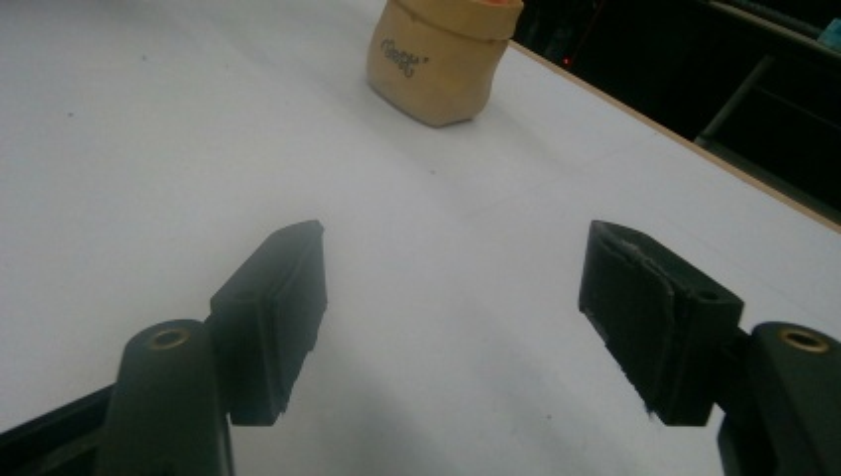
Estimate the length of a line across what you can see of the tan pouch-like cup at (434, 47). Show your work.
True size ≈ 7.8 cm
Edge pixels: (377, 25), (495, 70)
Size in the image = √((495 - 377)² + (70 - 25)²) = 126 px
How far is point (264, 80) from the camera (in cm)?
25.9
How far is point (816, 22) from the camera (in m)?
1.196
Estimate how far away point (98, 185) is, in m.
0.162
